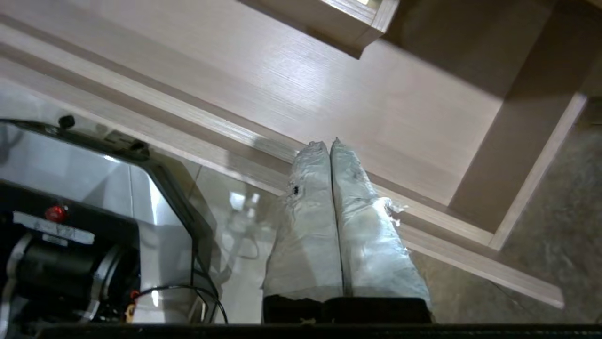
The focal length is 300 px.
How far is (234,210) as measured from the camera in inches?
29.38

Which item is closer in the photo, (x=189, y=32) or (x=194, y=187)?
(x=189, y=32)

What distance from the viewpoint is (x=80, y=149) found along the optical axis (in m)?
0.46

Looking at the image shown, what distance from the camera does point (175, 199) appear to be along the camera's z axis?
1.713ft

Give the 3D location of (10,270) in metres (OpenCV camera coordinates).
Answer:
(-0.514, 0.171, 0.523)

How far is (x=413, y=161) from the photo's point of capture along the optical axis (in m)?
0.49

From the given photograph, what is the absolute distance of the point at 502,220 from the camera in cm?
39.9

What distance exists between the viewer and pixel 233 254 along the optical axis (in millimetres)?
767

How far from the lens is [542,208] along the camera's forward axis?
1.563 ft

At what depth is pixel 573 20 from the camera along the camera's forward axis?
0.41m

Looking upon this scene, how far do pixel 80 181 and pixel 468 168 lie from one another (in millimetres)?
628

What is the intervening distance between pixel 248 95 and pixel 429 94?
0.28 metres

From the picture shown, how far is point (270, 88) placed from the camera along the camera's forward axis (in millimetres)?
466

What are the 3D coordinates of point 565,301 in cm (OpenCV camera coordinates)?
(34.7, 17.1, 39.7)

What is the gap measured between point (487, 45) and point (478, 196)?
23.5 centimetres

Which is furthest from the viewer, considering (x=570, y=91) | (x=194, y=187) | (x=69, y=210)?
(x=194, y=187)

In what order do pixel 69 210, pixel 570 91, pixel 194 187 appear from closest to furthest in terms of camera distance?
pixel 570 91
pixel 69 210
pixel 194 187

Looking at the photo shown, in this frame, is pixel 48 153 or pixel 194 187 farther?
pixel 194 187

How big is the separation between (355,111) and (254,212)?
39.2 cm

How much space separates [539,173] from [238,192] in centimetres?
58.3

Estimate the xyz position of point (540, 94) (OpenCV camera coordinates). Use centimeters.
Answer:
(33.3, -11.0, 41.8)

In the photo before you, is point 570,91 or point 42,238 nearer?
point 570,91

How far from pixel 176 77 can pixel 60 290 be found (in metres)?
0.43
